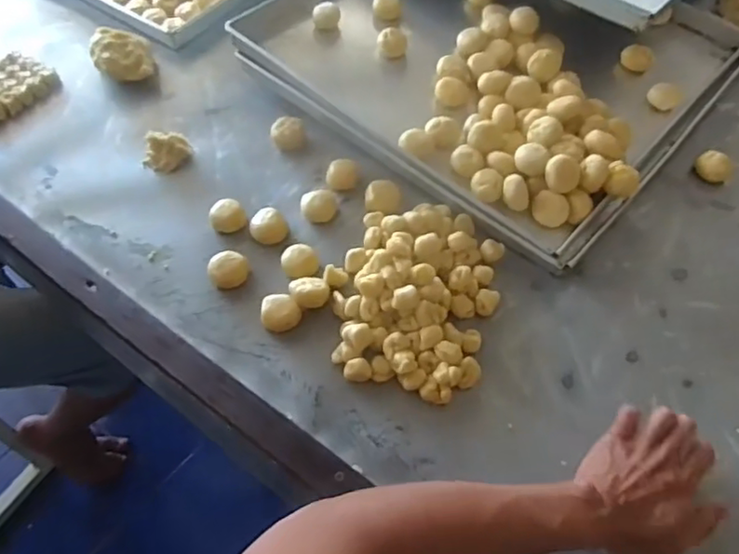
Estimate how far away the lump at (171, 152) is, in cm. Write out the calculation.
Edge pixels: (144, 152), (192, 152)
Real span ≈ 5.8 cm
Span in the image = 192 - 144 = 48 px
Focal length ≈ 610 px
Depth = focal length * real span / span in the image = 610 * 5.8 / 48 = 73.7 cm
